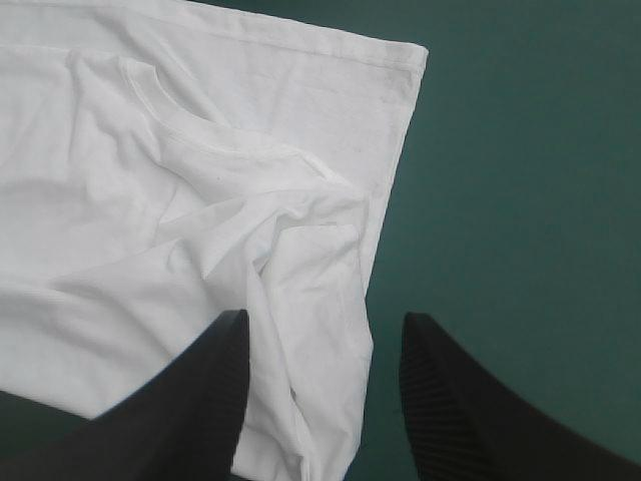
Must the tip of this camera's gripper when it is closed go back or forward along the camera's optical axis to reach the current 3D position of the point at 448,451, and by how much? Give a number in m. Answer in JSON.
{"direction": "back", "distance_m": 0.038}

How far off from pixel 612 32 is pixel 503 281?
0.22 m

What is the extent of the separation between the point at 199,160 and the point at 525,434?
0.35 metres

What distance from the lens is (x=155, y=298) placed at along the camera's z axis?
370 millimetres

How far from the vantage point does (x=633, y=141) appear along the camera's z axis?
0.37m

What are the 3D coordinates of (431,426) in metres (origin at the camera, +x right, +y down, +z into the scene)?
(0.021, 0.040, 0.095)

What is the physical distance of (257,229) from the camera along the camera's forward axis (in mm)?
373

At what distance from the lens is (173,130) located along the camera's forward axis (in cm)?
39.6

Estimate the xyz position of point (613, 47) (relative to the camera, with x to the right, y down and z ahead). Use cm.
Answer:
(22.8, -13.2, 38.7)

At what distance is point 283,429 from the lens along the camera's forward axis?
1.130 ft

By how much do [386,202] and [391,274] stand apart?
0.178 feet

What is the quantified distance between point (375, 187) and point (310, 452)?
194mm

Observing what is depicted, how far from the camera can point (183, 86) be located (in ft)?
1.33

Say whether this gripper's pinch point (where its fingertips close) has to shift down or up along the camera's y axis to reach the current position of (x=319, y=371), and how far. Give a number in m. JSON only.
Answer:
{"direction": "down", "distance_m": 0.078}

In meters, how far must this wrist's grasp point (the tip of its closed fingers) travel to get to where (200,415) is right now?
0.05

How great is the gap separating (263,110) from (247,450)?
252 millimetres

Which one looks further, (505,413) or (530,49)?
(530,49)

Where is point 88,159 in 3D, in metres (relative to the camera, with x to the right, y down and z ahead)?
(-0.185, -0.046, 0.399)

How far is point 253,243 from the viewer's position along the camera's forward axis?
36.1cm

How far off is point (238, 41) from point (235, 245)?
175 mm

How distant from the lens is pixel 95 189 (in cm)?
39.2

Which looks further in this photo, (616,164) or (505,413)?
(616,164)

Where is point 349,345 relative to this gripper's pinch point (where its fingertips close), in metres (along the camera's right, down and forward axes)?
(0.020, 0.060, 0.234)

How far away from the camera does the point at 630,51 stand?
38.6 centimetres
